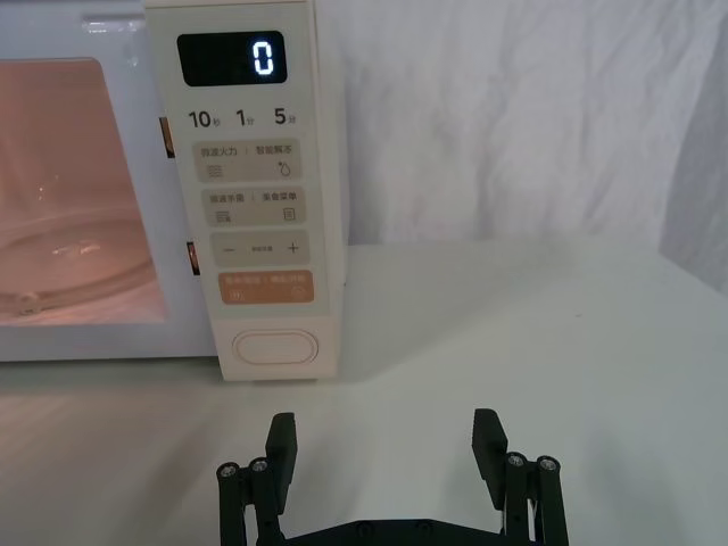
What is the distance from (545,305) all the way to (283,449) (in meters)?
0.33

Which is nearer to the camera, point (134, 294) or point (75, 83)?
point (134, 294)

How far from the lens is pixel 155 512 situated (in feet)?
0.79

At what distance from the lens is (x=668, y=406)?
0.30m

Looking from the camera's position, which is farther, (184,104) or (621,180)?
(621,180)

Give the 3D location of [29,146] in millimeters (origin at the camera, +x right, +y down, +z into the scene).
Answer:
(-373, -145, 495)

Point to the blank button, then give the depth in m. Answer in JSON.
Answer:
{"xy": [274, 347], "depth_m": 0.301}

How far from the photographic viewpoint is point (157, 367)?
13.69 inches

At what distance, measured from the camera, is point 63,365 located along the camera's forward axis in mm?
351

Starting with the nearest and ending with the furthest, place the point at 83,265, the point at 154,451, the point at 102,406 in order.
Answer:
the point at 154,451, the point at 102,406, the point at 83,265

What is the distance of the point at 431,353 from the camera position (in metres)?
0.36

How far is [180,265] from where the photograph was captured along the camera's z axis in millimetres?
273

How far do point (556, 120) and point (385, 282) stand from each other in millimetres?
324

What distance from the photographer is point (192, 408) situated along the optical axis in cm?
30.8

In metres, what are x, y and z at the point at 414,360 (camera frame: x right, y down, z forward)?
(0.040, 0.066, 0.353)

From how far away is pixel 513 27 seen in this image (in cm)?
52.6

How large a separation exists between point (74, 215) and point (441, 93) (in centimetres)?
46.1

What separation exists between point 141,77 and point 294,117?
0.257 ft

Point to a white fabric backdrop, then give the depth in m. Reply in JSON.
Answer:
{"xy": [513, 124], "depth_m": 0.574}
